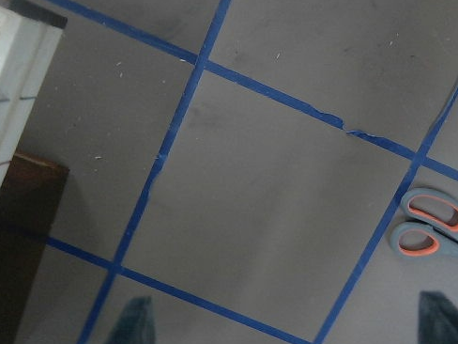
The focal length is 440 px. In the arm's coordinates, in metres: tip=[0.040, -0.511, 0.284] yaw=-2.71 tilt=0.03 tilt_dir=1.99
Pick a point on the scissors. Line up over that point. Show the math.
Scissors: pixel (450, 237)
Where the gripper would land: (264, 165)
Error right in the image ≈ 0.192 m
Error up in the image ≈ -0.081 m
Image right, in the arm's axes = (cos(yaw), sin(yaw)) = (cos(-2.71), sin(-2.71)) = (-0.908, -0.418)
Image up, in the arm's axes = (-sin(yaw), cos(yaw)) = (0.418, -0.908)
Move = error right × image right + error up × image up = 0.192 × (-0.908, -0.418) + (-0.081) × (0.418, -0.908) = (-0.208, -0.007) m
New position = tip + move = (0.040, -0.511) + (-0.208, -0.007) = (-0.168, -0.518) m
Length of the move = √((-0.208)² + (-0.007)²) = 0.208 m
Lined up before the move (within 0.02 m)? 0.208 ≥ 0.02, so no
